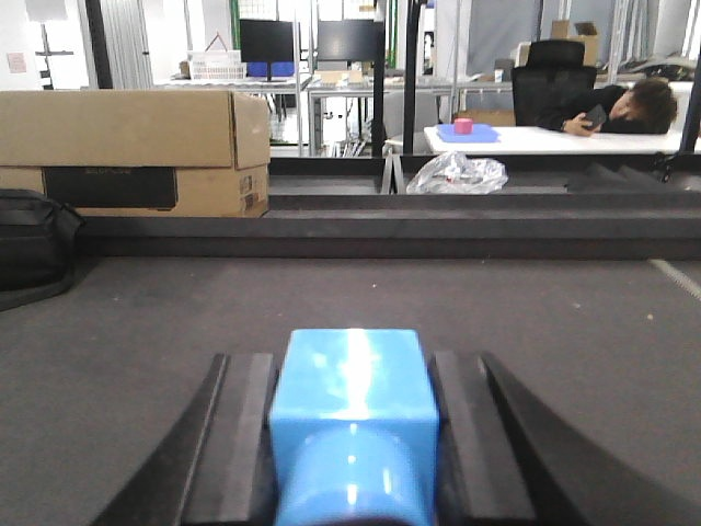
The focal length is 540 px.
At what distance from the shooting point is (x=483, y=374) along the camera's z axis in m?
0.101

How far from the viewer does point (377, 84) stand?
1839mm

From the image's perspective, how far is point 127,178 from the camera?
96.2cm

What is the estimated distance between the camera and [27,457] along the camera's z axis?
1.709 ft

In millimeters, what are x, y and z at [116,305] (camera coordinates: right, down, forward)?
(-345, 90, 815)

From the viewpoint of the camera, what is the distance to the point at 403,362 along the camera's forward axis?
0.105 metres

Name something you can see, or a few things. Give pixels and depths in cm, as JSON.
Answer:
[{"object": "light blue block", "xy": [353, 384], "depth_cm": 9.8}, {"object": "crumpled plastic bag", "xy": [459, 171], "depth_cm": 167.1}, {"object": "seated person", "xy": [619, 107], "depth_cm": 226.2}, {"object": "dark woven belt", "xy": [362, 297], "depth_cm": 81.9}]

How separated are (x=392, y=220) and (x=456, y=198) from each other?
0.284 meters

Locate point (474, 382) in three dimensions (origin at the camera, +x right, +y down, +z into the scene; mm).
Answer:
(22, 25, 98)

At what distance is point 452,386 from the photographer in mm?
97

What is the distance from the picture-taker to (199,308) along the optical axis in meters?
0.799

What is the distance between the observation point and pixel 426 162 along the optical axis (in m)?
1.847

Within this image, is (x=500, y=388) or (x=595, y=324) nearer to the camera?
(x=500, y=388)

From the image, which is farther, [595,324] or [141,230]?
[141,230]

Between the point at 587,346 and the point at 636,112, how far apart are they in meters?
1.883

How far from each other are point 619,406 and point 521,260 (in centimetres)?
38.7

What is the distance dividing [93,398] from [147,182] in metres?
0.459
